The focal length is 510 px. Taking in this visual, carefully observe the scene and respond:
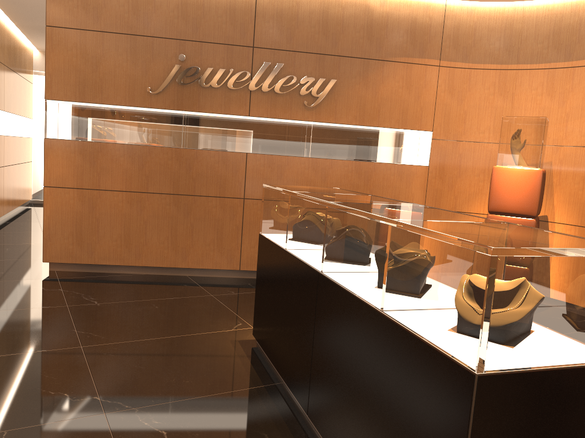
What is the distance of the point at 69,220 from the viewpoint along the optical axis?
551cm

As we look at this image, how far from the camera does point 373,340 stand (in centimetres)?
206

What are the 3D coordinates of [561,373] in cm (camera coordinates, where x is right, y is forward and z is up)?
(83, 157, -48)

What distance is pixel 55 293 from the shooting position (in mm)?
4765

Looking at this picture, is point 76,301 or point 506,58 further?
point 506,58

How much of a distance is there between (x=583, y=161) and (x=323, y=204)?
3961mm

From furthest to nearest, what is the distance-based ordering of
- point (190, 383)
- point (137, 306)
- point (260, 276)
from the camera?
1. point (137, 306)
2. point (260, 276)
3. point (190, 383)

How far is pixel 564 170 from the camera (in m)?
5.46

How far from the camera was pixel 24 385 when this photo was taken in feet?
9.70

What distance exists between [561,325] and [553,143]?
4616mm

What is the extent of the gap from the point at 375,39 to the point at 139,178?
120 inches

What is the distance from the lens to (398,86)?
5.80 meters

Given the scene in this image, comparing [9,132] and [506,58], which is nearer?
[506,58]

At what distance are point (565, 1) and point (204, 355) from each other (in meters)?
5.16

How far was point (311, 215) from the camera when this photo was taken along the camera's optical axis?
9.16 feet

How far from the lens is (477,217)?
234 centimetres

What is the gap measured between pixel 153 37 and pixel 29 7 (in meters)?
3.25

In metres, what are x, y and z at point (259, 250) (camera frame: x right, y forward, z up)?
(-0.25, 3.79, -0.23)

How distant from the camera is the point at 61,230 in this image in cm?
551

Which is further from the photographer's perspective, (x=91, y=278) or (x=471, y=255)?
(x=91, y=278)

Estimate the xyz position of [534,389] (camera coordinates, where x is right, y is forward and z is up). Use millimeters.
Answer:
(736, 1540, -518)

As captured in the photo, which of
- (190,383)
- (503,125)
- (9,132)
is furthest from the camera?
(9,132)

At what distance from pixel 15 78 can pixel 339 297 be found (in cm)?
902
